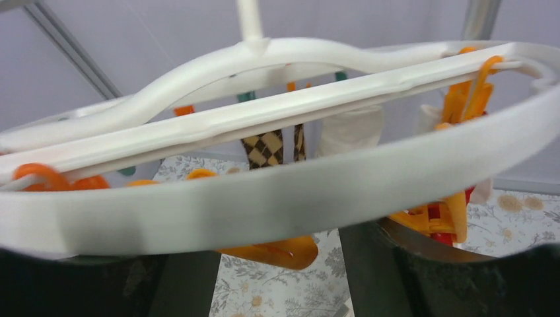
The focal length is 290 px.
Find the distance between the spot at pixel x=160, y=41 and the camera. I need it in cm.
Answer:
53.8
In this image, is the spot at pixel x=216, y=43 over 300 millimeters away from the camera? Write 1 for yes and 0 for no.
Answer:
1
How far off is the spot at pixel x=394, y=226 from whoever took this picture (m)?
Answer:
0.093
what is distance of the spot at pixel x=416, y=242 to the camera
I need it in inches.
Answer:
3.2
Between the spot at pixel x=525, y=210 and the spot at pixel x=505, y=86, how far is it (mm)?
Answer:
267
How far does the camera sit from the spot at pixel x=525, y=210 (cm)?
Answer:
54.3
